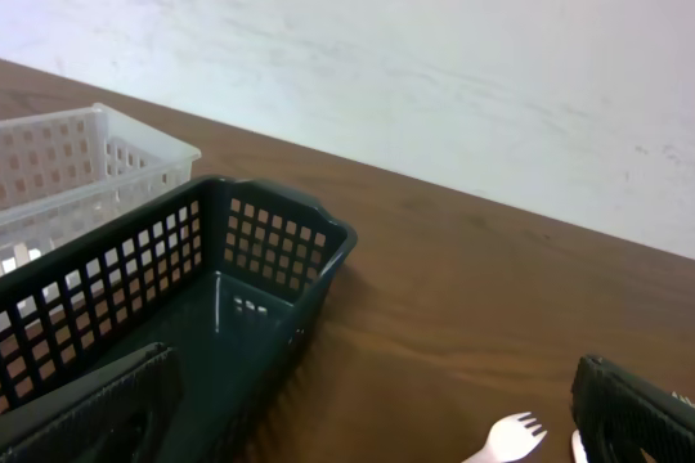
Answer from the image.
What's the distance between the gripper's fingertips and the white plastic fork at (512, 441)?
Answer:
approx. 23.3 cm
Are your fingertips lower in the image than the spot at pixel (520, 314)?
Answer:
yes
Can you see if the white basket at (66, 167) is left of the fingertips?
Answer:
yes
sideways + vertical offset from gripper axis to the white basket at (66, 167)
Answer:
27.1 cm left and 3.0 cm down
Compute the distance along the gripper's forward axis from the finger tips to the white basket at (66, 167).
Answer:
approx. 27.9 cm
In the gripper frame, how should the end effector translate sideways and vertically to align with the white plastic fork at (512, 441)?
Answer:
9.3 cm right and 17.4 cm down
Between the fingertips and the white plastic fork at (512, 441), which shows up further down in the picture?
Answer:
the white plastic fork at (512, 441)
